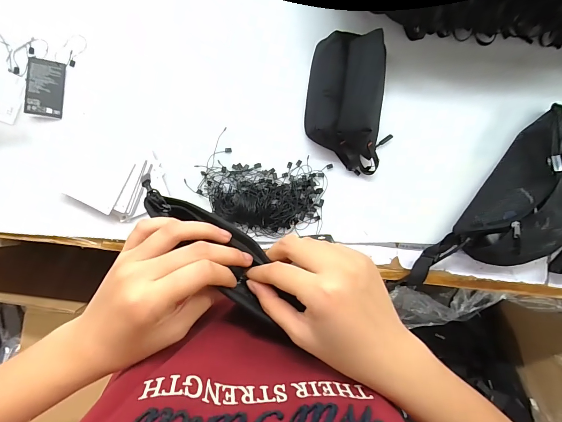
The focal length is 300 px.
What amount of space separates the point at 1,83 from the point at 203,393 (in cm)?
58.9

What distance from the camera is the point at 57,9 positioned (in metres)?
0.510

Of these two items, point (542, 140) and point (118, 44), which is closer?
point (542, 140)

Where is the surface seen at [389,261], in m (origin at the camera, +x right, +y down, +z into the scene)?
(0.183, 0.085, 0.511)

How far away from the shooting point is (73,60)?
0.503 m

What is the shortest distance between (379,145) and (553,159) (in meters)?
0.251

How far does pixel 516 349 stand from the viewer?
812 mm

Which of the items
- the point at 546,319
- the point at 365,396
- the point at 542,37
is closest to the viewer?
the point at 365,396

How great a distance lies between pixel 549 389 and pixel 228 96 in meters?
0.968

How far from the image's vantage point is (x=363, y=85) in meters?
0.445

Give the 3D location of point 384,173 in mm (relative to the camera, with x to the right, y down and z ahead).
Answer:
(173, -63, 510)

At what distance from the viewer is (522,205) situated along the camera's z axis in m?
0.448

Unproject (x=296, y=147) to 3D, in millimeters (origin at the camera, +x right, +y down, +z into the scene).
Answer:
(27, -108, 513)

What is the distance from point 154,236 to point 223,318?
10.2 centimetres

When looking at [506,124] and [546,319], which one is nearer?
[506,124]

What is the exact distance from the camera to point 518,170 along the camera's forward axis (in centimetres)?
46.8

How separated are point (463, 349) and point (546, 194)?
59.9cm

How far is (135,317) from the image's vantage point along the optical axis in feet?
0.620

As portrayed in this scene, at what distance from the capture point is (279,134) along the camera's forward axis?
1.697 ft

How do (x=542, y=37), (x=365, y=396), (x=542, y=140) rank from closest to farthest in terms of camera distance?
(x=365, y=396)
(x=542, y=140)
(x=542, y=37)

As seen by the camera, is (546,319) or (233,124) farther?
(546,319)

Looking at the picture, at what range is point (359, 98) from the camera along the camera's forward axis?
0.446 metres

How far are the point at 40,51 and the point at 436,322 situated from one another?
0.974 metres
